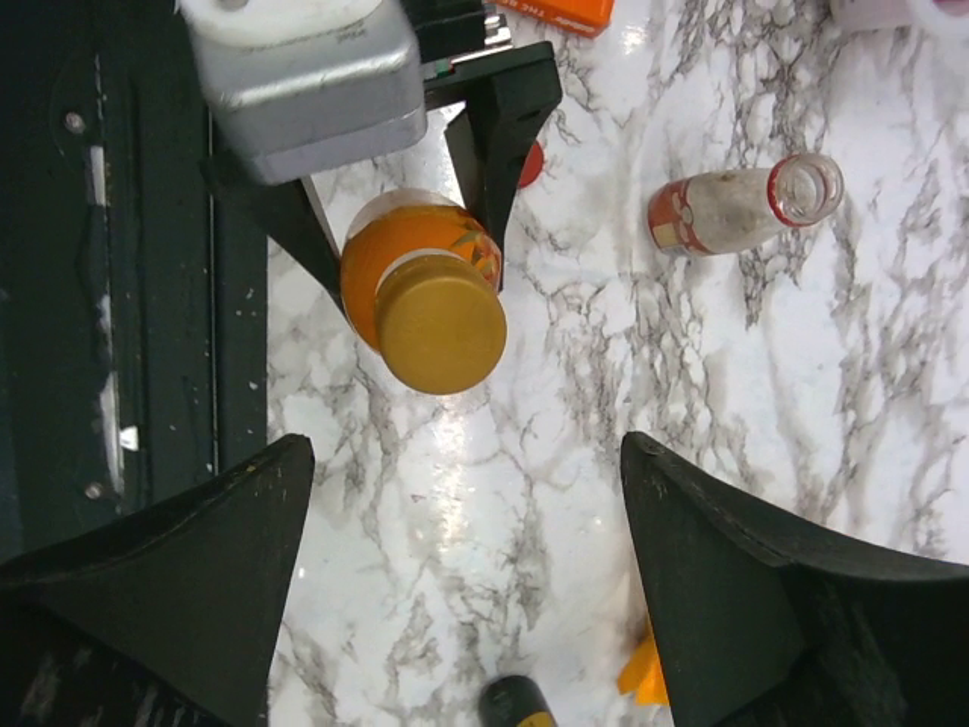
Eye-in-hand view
Compared with the fingertips, the orange box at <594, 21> sits off to the side by 81 mm right.
The TCP must translate sideways to align with the orange bottle at <418, 264>, by 15 mm left.
The axial distance from the jaws to the orange box is 358 mm.
